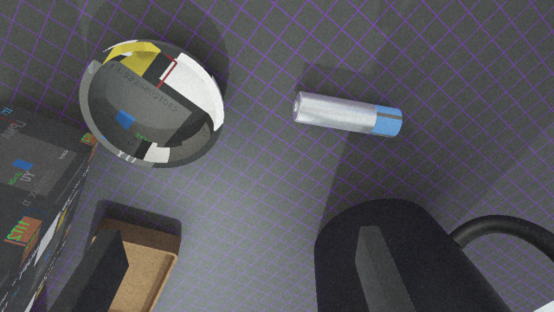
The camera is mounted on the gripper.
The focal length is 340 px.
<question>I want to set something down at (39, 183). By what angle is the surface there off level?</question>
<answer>90 degrees</answer>
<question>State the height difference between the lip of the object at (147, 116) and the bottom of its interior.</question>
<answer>0.4 in</answer>
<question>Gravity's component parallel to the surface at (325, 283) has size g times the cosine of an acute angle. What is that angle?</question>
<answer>6 degrees</answer>
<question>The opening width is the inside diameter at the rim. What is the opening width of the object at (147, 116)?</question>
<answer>2.1 in</answer>
